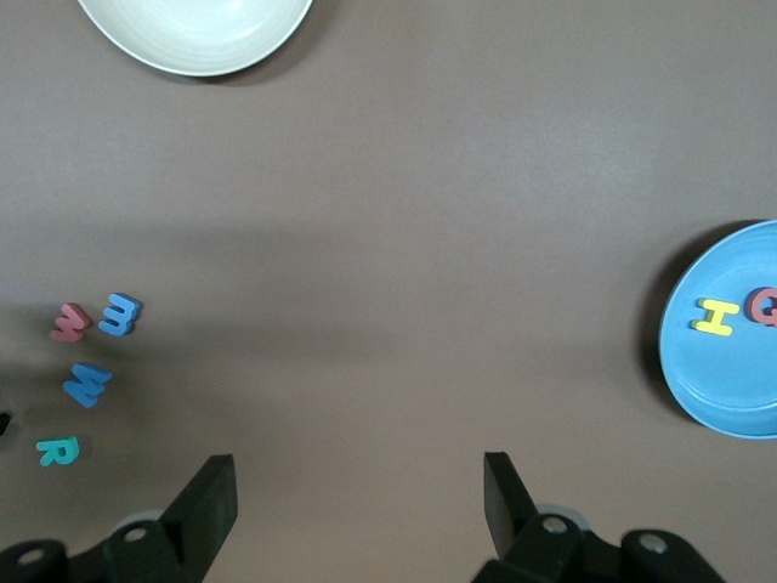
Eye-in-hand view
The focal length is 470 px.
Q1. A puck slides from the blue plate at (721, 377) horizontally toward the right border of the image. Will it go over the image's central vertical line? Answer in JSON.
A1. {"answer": "no"}

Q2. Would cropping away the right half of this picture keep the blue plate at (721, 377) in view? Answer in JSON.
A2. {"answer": "no"}

